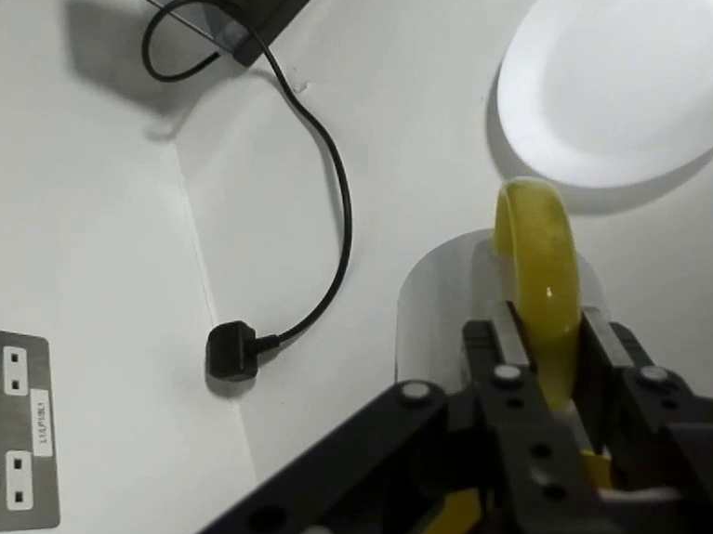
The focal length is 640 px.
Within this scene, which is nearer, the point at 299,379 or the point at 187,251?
the point at 299,379

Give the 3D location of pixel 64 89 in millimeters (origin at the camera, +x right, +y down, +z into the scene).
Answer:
(-311, -191, 720)

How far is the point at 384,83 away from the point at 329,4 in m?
0.15

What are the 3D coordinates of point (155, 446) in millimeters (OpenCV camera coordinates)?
(-153, 138, 507)

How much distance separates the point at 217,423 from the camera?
564 mm

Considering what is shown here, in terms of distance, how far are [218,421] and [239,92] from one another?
37.2cm

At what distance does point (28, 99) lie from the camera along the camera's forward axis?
66.8 cm

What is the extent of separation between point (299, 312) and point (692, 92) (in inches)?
13.95

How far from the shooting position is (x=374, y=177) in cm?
55.6

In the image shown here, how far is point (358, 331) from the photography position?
0.52 meters

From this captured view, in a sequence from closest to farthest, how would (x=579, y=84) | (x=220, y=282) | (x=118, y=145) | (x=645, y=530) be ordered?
1. (x=645, y=530)
2. (x=579, y=84)
3. (x=220, y=282)
4. (x=118, y=145)

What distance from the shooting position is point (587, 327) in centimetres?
14.9

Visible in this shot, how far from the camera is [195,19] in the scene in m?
0.67

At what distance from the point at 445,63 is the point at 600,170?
0.629 feet

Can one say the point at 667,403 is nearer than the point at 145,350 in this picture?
Yes

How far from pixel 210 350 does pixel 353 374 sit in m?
0.14

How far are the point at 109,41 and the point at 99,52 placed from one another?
46 millimetres

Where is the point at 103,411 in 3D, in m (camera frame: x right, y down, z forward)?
(-0.187, 0.109, 0.496)

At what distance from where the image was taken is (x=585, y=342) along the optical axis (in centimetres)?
14.8

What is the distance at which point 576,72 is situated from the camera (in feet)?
1.46

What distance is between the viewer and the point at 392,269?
1.679 ft

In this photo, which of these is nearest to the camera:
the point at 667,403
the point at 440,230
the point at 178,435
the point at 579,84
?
the point at 667,403

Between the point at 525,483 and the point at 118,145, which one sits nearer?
the point at 525,483
